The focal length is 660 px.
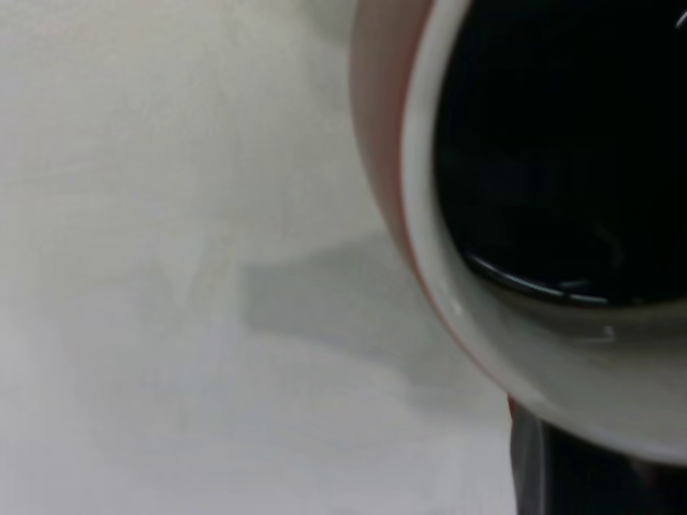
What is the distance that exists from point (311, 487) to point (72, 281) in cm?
10.5

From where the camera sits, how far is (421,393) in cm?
21.0

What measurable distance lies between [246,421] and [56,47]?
126 mm

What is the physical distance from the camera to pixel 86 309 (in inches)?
8.13

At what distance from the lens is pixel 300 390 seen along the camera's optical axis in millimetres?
213

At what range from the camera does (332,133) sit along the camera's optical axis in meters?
0.177

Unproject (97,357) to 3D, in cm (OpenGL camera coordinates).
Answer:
(-8.2, -3.0, -21.4)

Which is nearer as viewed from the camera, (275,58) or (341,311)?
(275,58)

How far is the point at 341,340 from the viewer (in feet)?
0.669

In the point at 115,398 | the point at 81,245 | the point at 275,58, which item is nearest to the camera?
the point at 275,58

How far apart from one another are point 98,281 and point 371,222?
86 millimetres

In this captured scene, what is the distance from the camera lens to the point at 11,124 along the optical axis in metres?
0.183

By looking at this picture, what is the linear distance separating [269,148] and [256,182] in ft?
0.036

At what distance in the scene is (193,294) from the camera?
201mm

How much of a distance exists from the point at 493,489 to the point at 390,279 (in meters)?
0.086

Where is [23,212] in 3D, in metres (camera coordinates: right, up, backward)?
(-0.096, 0.015, -0.194)

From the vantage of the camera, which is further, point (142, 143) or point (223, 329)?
point (223, 329)

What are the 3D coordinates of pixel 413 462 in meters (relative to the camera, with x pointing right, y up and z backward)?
(0.021, -0.066, -0.222)

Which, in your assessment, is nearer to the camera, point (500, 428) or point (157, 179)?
point (157, 179)

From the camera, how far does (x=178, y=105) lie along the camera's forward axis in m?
0.177

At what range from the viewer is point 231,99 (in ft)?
0.576

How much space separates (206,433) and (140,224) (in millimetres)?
77

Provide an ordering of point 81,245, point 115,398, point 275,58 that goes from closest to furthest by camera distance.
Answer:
1. point 275,58
2. point 81,245
3. point 115,398
